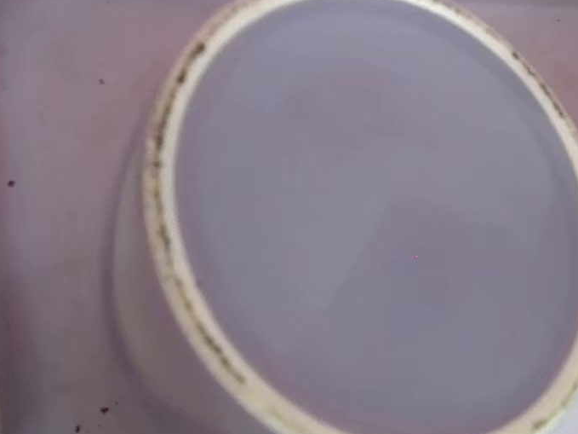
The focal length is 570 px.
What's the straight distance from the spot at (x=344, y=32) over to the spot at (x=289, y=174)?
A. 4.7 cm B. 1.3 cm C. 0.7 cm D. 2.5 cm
D
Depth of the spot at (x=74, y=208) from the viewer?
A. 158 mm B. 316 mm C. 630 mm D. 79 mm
A
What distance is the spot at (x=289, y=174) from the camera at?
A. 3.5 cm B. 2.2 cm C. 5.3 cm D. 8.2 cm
D
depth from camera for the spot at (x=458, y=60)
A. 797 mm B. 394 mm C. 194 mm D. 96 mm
D
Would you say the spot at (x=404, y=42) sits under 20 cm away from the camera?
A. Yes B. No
A
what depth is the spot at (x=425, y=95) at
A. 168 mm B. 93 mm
B
